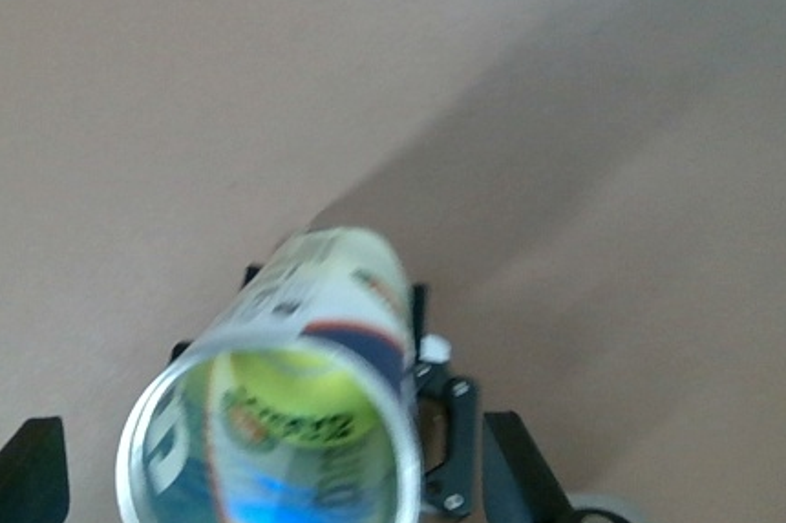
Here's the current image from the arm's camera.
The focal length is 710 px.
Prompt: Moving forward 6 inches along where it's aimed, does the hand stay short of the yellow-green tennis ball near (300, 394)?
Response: no

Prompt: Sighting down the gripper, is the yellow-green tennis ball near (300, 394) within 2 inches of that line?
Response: yes

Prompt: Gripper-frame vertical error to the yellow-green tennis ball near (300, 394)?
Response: 1.3 inches down

